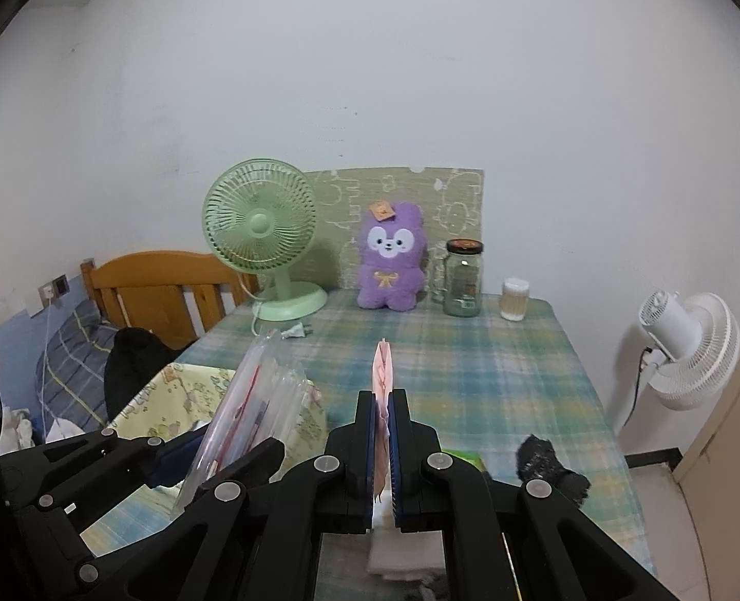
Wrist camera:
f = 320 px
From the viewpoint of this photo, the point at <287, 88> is 59.4 centimetres away.
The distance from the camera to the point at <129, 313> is 98.9 centimetres.
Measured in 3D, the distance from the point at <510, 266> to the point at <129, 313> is 131.5 centimetres.
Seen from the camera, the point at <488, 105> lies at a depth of 53.3 centimetres.
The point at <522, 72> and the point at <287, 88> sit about 51.7 centimetres from each other.
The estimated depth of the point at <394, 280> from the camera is 62.0 centimetres.
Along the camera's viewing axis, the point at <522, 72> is 47.9 centimetres out.
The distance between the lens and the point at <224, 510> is 5.7 centimetres.
